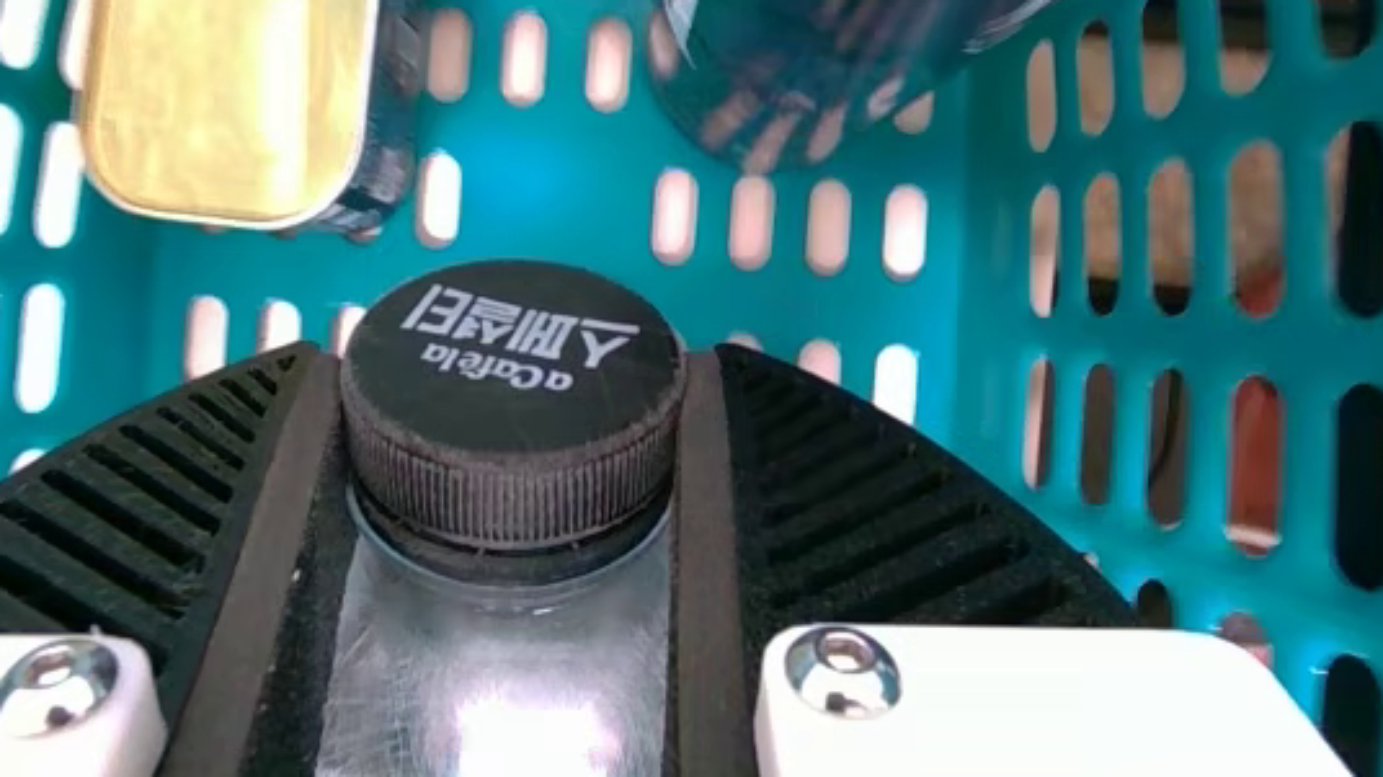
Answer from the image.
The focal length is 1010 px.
(1) Is the black cap's width under 1.9cm?
Solution: no
(2) Tell me the distance between the camera and the black cap.
Solution: It's 10.8cm away.
